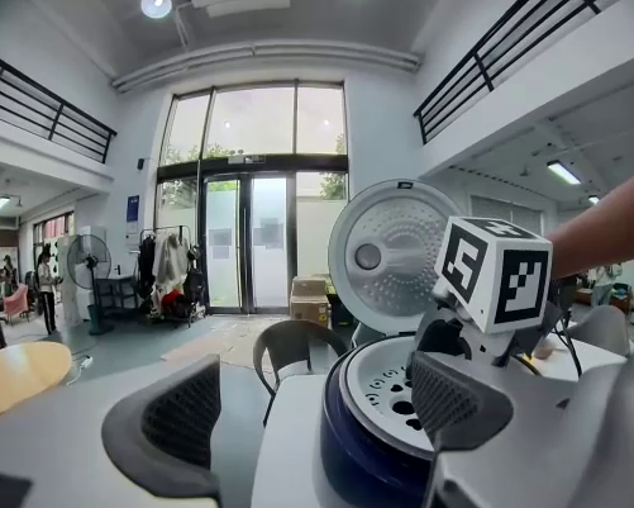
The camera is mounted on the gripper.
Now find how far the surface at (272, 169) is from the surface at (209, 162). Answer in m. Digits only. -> 1.25
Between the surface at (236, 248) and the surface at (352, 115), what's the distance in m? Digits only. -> 3.30
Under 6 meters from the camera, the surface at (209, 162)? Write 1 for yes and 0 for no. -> 1
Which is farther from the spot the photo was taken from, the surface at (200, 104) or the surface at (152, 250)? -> surface at (200, 104)
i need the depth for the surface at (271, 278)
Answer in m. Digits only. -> 3.42
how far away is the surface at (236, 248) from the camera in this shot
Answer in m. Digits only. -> 3.38
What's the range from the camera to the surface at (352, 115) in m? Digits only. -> 3.21
